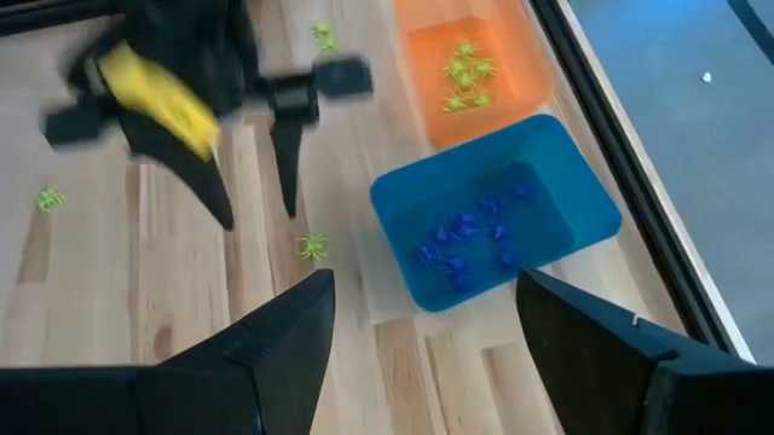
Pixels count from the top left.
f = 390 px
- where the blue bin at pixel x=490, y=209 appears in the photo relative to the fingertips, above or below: above
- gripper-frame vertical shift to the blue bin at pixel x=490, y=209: 3.0 inches down
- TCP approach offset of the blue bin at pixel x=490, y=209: 10.8 inches
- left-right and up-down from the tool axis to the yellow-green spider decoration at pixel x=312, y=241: 3.7 inches to the left, 4.2 inches down
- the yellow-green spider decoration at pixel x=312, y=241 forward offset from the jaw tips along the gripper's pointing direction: 10.5 inches
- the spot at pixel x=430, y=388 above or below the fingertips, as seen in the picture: below
